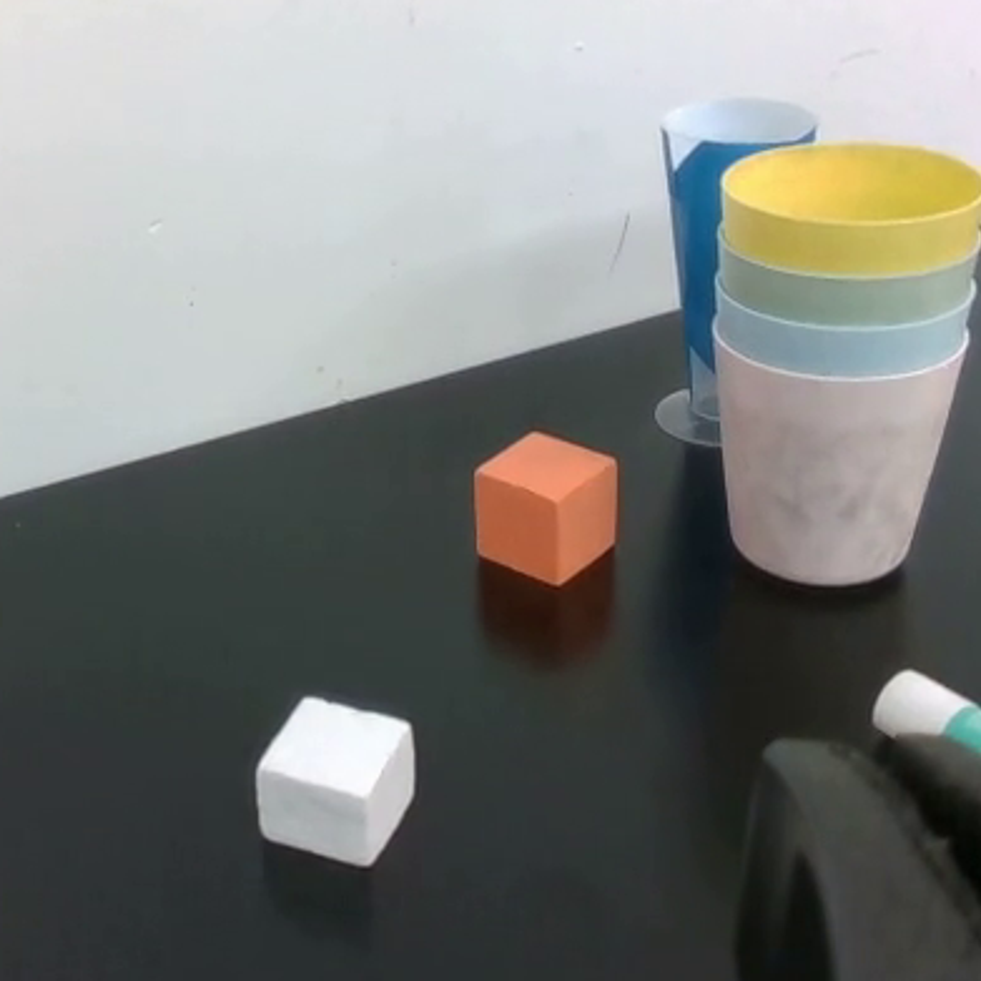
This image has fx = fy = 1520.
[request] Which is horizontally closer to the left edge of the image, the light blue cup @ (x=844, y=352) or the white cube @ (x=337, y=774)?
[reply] the white cube
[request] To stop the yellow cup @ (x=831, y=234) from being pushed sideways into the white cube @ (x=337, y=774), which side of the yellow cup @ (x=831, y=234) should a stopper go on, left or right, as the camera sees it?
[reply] left
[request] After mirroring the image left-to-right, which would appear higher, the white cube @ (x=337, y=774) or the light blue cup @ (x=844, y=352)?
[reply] the light blue cup
